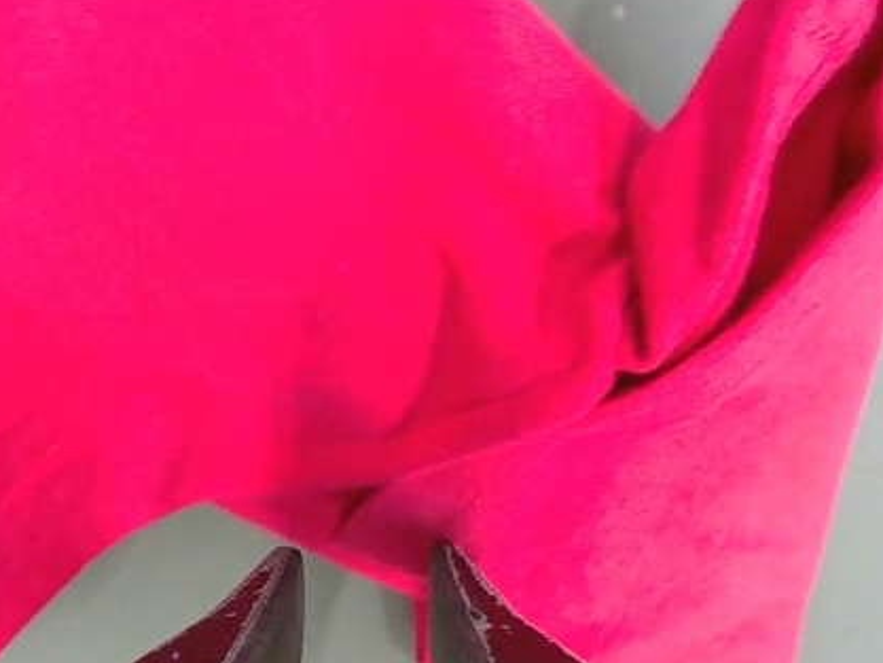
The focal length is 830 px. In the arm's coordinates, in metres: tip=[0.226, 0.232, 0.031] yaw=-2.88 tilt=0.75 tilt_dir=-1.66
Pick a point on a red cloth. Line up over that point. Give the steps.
Red cloth: at (104, 234)
Where the gripper would land: (364, 564)
Offset right in the image ≈ -0.042 m
Offset up in the image ≈ 0.056 m
Image right, in the arm's axes = (cos(yaw), sin(yaw)) = (cos(-2.88), sin(-2.88)) = (-0.966, -0.259)
Image up, in the arm's axes = (-sin(yaw), cos(yaw)) = (0.259, -0.966)
Move = offset right * image right + offset up * image up = -0.042 * (-0.966, -0.259) + 0.056 * (0.259, -0.966) = (0.055, -0.043) m
New position = tip + move = (0.226, 0.232) + (0.055, -0.043) = (0.281, 0.189) m
Distance to move = sqrt(0.055^2 + (-0.043)^2) = 0.070 m
Lined up to begin with (within 0.02 m)? 0.070 >= 0.02, so no
